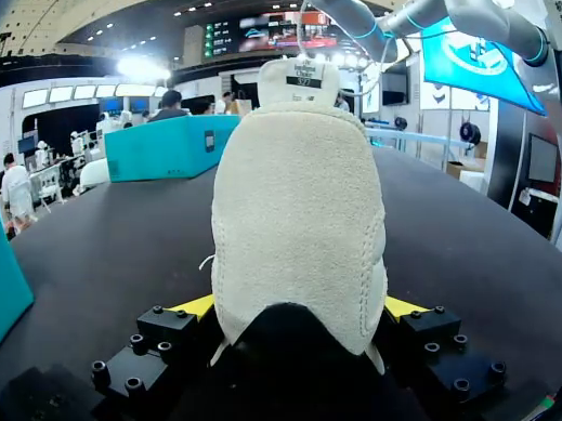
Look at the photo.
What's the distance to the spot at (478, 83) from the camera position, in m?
Around 0.856 m
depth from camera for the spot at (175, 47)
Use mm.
Around 5056 mm
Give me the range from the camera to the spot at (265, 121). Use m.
Around 0.076 m
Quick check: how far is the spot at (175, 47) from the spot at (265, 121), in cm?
Around 767.5 cm
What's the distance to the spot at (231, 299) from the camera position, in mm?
Around 74 mm
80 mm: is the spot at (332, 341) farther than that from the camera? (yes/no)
No
